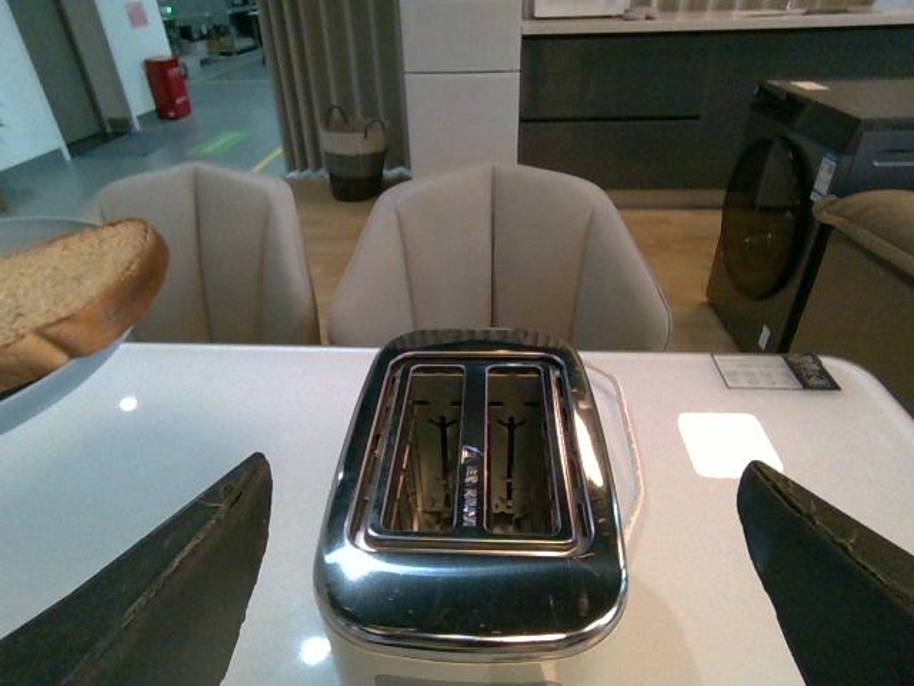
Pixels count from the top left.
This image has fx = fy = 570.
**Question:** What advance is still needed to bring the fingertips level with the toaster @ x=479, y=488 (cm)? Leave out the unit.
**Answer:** 15.0

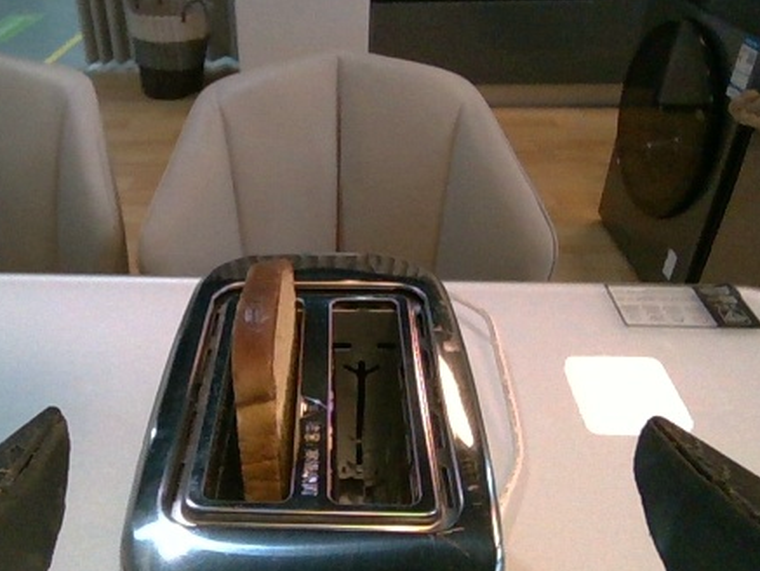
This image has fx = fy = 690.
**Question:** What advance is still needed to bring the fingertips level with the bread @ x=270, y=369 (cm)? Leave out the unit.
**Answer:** 16.0

